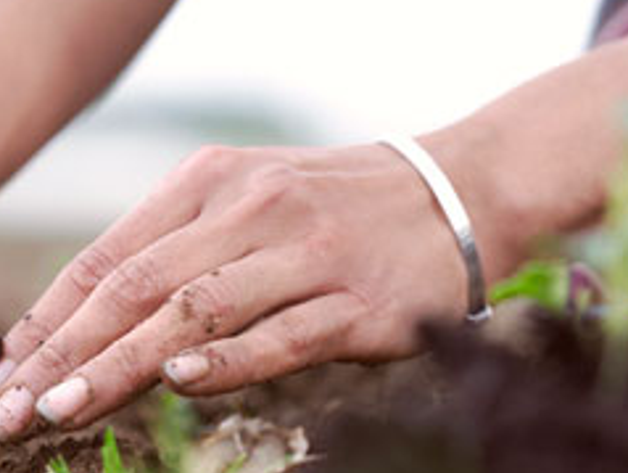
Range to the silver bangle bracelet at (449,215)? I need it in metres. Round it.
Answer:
0.58 metres
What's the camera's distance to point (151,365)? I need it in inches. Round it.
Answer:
22 inches
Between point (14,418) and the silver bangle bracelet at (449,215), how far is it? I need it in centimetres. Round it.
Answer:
14 centimetres
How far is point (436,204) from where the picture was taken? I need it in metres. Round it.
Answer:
0.58 metres
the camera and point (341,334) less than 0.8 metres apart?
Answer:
Yes
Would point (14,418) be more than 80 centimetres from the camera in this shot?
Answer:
No
